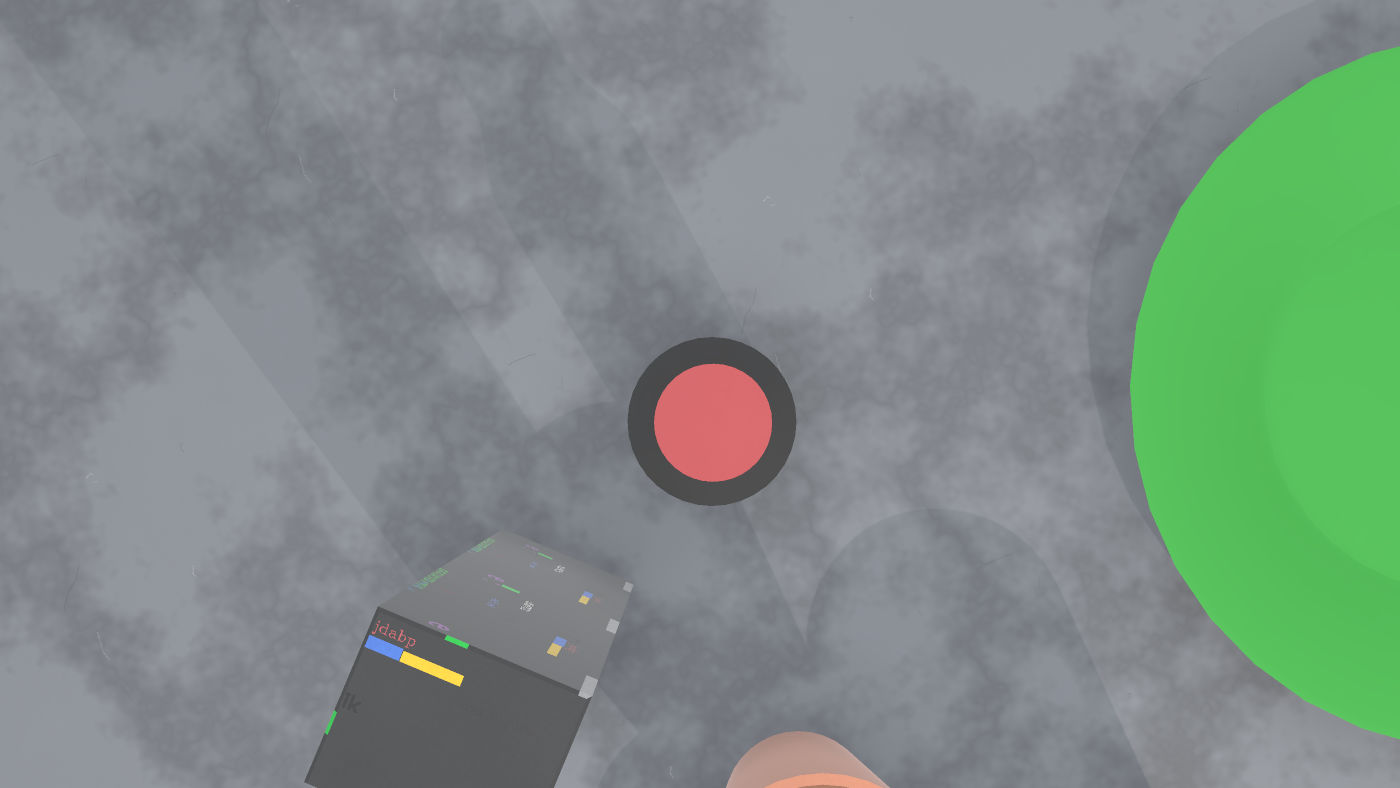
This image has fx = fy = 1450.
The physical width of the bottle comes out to 4.5 centimeters.
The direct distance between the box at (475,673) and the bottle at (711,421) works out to 10.5 centimeters.
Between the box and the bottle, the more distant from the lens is the bottle.
